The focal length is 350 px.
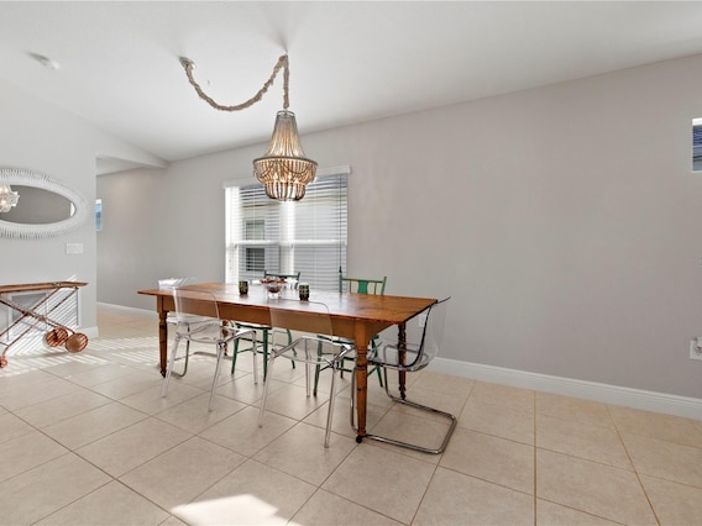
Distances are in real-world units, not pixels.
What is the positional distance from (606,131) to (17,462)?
435cm

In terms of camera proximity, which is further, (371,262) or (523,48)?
(371,262)

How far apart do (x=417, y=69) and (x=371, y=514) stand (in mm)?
2976

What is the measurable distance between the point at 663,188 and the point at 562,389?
1.67 m

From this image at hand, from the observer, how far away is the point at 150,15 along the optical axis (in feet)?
8.21

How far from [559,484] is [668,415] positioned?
1.42 metres

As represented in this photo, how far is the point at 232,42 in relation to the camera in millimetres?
2668

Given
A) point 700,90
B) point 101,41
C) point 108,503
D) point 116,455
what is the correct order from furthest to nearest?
point 101,41, point 700,90, point 116,455, point 108,503

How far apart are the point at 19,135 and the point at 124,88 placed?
138 cm

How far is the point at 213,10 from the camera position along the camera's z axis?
2.39 m

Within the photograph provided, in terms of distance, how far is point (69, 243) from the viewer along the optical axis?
13.8ft

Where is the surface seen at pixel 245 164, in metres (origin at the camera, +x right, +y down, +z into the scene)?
(-1.40, -1.29, 4.55)

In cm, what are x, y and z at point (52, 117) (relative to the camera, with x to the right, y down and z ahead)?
(-347, -169, 398)

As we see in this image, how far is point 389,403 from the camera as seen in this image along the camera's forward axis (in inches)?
105

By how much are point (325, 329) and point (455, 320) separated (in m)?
1.54

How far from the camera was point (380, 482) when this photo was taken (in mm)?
1758

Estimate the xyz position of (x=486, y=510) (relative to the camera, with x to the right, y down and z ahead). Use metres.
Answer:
(0.61, 1.13, 1.58)

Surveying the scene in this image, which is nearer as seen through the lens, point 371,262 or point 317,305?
point 317,305

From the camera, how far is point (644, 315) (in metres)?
2.57

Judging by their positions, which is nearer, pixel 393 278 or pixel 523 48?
pixel 523 48

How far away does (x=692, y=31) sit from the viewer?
220 cm

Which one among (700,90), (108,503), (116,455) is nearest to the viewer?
(108,503)

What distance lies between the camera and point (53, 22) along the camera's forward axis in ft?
8.76
